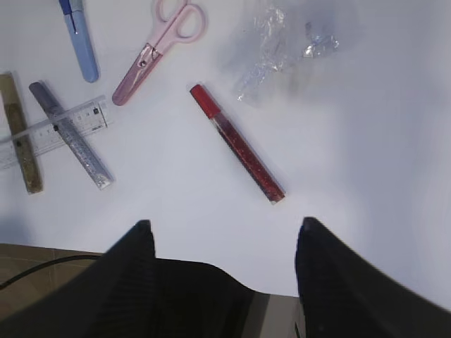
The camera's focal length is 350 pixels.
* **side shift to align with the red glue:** 0.6 in right.
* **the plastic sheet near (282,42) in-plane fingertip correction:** 2.2 in right, 1.5 in up.
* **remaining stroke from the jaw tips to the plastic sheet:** 8.4 in.
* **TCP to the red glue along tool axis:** 7.6 in.
